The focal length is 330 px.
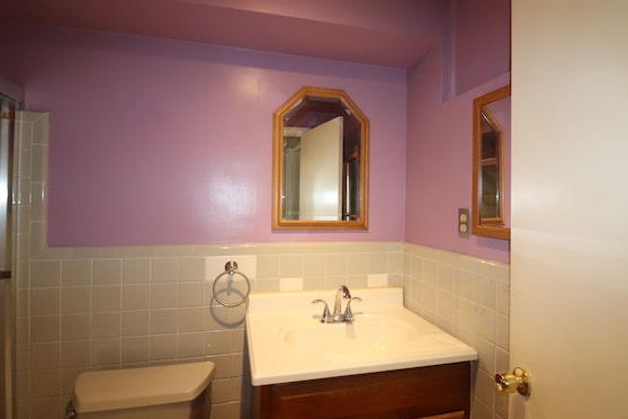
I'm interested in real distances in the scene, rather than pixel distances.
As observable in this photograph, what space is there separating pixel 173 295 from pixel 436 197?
1.26 meters

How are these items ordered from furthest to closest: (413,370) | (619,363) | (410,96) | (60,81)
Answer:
(410,96), (60,81), (413,370), (619,363)

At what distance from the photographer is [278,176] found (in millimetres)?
1556

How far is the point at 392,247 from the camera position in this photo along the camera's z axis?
1.70 m

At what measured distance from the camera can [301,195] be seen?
1588mm

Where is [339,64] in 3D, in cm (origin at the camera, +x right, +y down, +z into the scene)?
(13, -72, 165)

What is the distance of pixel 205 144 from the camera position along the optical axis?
1514mm

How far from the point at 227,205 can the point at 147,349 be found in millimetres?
729

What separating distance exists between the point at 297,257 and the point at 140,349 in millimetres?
805

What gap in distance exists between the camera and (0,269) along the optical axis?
1.35 metres

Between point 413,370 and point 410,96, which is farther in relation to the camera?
point 410,96

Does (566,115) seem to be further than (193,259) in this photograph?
No

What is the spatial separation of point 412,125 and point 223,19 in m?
0.99

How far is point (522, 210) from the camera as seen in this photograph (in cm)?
74

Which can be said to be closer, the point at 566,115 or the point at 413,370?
the point at 566,115

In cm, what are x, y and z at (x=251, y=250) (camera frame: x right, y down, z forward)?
(-29, 19, 154)

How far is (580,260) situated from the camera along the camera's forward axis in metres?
0.60

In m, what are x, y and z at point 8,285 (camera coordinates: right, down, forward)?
(-1.26, 0.31, 1.35)

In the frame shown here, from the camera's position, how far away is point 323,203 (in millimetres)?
1619

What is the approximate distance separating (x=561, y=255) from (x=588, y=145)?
0.21m

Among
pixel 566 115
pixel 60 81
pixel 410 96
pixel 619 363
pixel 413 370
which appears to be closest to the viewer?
pixel 619 363

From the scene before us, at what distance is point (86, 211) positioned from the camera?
4.63 feet

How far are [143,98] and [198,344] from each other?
1130mm
